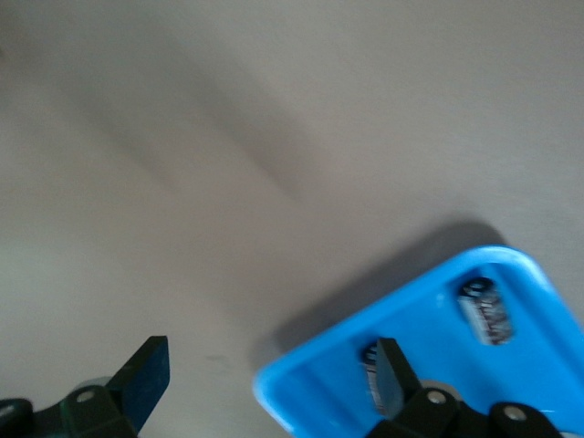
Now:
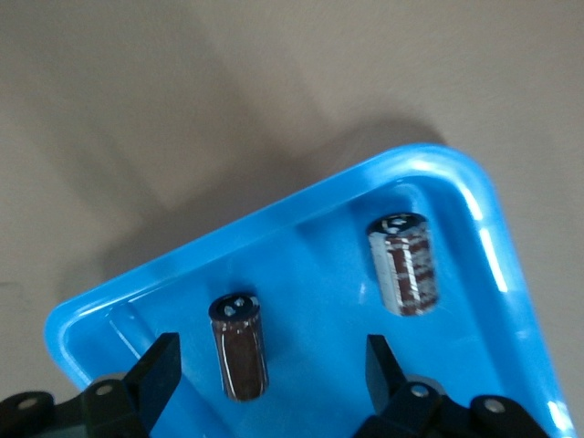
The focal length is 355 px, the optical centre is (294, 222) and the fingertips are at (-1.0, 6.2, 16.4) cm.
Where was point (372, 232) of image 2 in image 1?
[461, 295]
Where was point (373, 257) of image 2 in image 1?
[463, 311]
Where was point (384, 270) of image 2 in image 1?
[473, 319]
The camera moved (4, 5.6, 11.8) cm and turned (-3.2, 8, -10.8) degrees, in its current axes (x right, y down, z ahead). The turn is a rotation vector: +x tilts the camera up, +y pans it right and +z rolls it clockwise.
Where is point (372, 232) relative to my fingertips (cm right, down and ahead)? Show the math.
In image 1: (461, 295)
Lens distortion: small
Corrected for the turn = (461, 295) rotated by (3.2, -8, 10.8) degrees = (389, 295)
Parallax in y = 295 - 232 = 63 px
Pixels from centre = 295 - 222 = 73 px
Depth = (focal length * move down - pixels from centre * move ahead) / parallax = (355 * 5.6 - 73 * 11.8) / 63 = (1988 - 861.4) / 63 = 1126.6 / 63 = 17.9 cm
Right of the camera = (x - centre x) * depth / focal length = (372 - 294) * 17.9 / 355 = 3.9 cm
Down from the camera = (y - centre y) * depth / focal length = (232 - 222) * 17.9 / 355 = 0.5 cm
From the fingertips = (right, down, depth) - fingertips = (3.9, 0.5, 17.9) - (-1.0, 6.2, 16.4) = (4.9, -5.7, 1.5) cm
Would closing now pinch that exact spot? no
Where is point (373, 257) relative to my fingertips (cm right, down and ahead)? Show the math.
In image 1: (463, 311)
Lens distortion: small
Corrected for the turn = (463, 311) rotated by (3.2, -8, 10.8) degrees = (388, 310)
Parallax in y = 310 - 257 = 53 px
Pixels from centre = 310 - 222 = 88 px
Depth = (focal length * move down - pixels from centre * move ahead) / parallax = (355 * 5.6 - 88 * 11.8) / 53 = (1988 - 1038.4) / 53 = 949.6 / 53 = 17.9 cm
Right of the camera = (x - centre x) * depth / focal length = (373 - 294) * 17.9 / 355 = 4.0 cm
Down from the camera = (y - centre y) * depth / focal length = (257 - 222) * 17.9 / 355 = 1.8 cm
From the fingertips = (right, down, depth) - fingertips = (4.0, 1.8, 17.9) - (-1.0, 6.2, 16.4) = (5.0, -4.4, 1.5) cm
Would closing now pinch that exact spot? no
